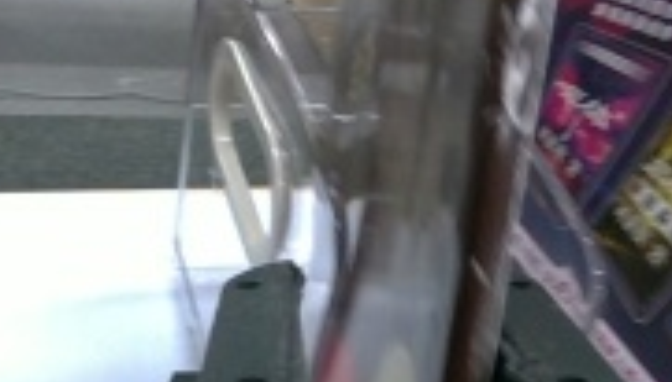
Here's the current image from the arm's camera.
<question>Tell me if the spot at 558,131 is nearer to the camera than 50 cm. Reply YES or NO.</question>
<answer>YES</answer>
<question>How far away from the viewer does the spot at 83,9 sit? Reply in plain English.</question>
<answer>197.6 cm.</answer>
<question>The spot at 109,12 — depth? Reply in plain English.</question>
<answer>It's about 198.4 cm away.</answer>
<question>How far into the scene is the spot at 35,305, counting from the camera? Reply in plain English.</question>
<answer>31.9 cm.</answer>
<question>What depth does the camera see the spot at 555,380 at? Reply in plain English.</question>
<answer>7.9 cm or so.</answer>
